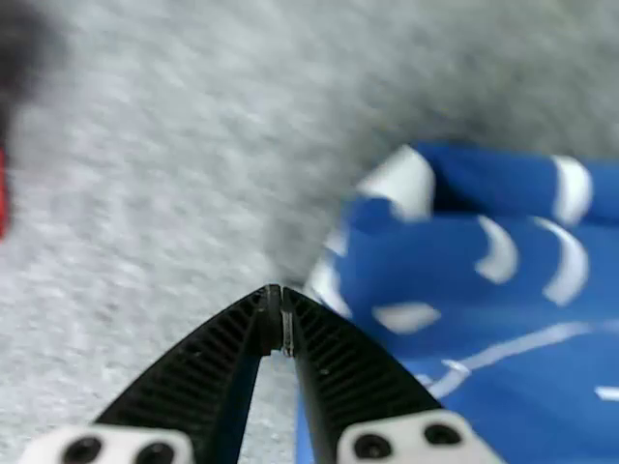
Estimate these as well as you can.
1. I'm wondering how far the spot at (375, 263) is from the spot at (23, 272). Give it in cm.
10cm
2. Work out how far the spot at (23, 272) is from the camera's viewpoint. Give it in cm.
13cm
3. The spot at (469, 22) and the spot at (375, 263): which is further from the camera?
The spot at (375, 263)
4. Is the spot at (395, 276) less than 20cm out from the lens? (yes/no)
Yes
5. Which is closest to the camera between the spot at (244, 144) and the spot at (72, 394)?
The spot at (244, 144)
